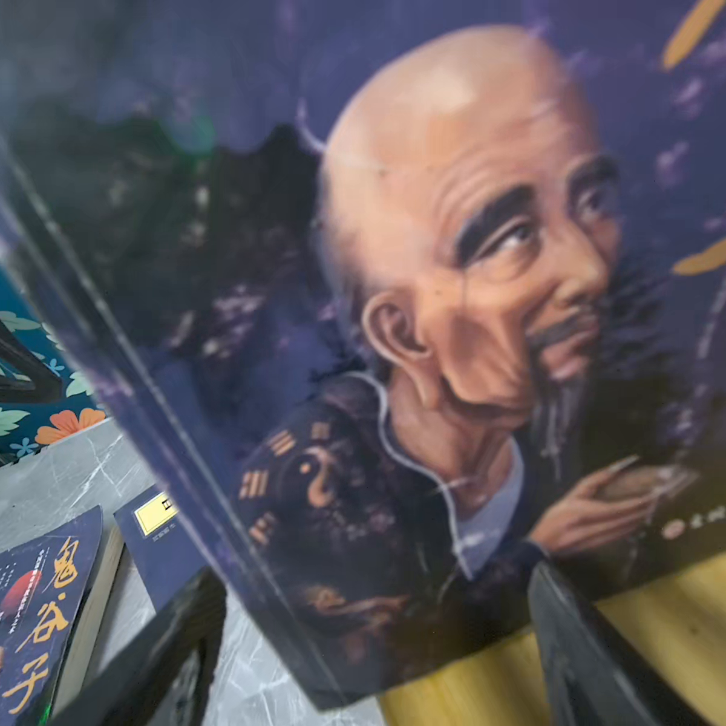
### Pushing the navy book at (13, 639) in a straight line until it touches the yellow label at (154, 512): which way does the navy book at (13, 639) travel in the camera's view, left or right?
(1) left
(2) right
2

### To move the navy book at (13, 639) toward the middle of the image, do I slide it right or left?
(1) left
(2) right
2

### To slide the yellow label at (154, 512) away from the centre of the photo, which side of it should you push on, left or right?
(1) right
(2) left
1

